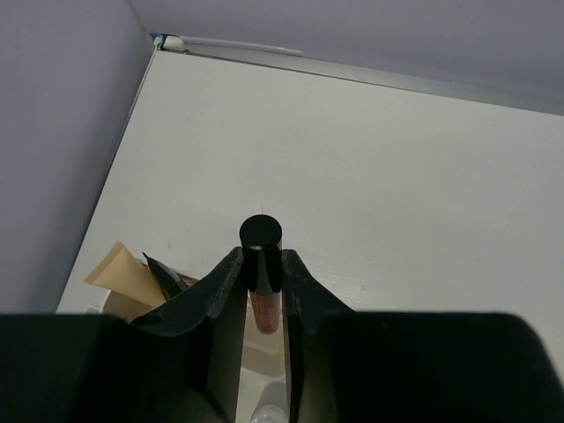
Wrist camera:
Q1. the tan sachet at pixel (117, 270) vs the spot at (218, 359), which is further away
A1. Comparing the spot at (218, 359) and the tan sachet at pixel (117, 270), the more distant object is the tan sachet at pixel (117, 270).

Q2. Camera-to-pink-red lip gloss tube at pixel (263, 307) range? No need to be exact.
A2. The depth of the pink-red lip gloss tube at pixel (263, 307) is 15 cm.

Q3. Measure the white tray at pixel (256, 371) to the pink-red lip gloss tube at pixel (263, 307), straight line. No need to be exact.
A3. distance from the white tray at pixel (256, 371) to the pink-red lip gloss tube at pixel (263, 307) is roughly 22 cm

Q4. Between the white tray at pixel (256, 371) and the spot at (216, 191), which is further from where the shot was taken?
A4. Comparing the spot at (216, 191) with the white tray at pixel (256, 371), the object at greater depth is the spot at (216, 191).

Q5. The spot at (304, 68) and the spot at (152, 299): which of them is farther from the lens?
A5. Between the spot at (304, 68) and the spot at (152, 299), the object deeper in the scene is the spot at (304, 68).

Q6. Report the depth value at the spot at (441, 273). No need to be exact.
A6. Along the camera's viewing axis, the spot at (441, 273) is 35 cm out.

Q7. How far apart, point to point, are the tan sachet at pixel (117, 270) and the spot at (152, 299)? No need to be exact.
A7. The distance separating the tan sachet at pixel (117, 270) and the spot at (152, 299) is roughly 3 cm.

